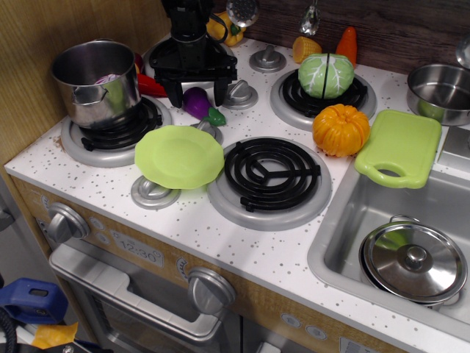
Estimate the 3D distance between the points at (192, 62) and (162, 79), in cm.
4.5
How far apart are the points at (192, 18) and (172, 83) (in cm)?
9.7
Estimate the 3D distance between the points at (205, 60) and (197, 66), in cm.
1.6
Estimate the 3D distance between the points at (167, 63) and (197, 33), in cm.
6.7
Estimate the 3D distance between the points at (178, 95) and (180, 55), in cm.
7.0
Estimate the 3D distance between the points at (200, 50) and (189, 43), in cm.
2.2
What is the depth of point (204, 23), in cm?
47.7
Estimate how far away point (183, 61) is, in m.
0.51
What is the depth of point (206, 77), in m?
0.54
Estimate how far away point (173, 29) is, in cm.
49.1
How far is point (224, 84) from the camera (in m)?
0.54
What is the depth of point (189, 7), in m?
0.46
